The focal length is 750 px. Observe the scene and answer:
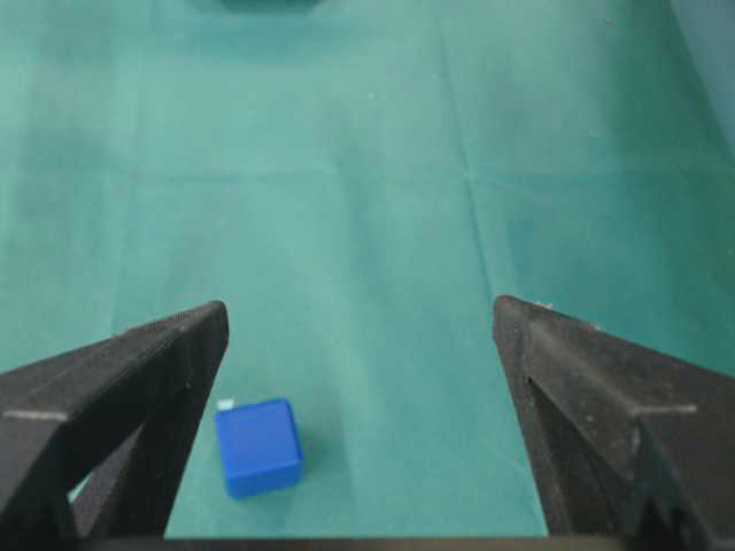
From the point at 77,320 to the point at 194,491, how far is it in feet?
0.415

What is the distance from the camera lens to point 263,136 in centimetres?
53.6

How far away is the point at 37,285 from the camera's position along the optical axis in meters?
0.455

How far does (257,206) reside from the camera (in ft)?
1.663

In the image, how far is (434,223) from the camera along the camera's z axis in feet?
1.689

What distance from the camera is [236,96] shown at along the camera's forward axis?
1.808 feet

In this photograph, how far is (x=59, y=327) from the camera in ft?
1.452

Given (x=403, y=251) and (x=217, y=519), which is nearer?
(x=217, y=519)

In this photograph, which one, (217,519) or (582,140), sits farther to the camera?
(582,140)

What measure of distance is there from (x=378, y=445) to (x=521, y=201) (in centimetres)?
20.8

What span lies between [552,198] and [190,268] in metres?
0.258

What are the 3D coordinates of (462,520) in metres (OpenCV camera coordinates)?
(0.056, 0.131, 0.417)

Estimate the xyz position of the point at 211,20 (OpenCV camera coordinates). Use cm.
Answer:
(-11.8, -20.9, 58.5)

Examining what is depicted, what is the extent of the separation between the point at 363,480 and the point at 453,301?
132 mm

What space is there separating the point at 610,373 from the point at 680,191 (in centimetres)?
49.0

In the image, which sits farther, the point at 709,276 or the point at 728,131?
the point at 728,131

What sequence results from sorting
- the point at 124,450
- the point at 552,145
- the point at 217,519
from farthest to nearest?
the point at 552,145 > the point at 217,519 > the point at 124,450

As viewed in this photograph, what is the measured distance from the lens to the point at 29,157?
0.501 m

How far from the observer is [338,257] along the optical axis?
494mm

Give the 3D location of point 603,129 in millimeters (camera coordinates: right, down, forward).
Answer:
(184, -120, 569)

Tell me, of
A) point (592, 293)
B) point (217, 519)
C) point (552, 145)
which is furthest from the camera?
point (552, 145)

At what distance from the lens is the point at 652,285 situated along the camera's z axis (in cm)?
50.5

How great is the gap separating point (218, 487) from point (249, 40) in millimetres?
345
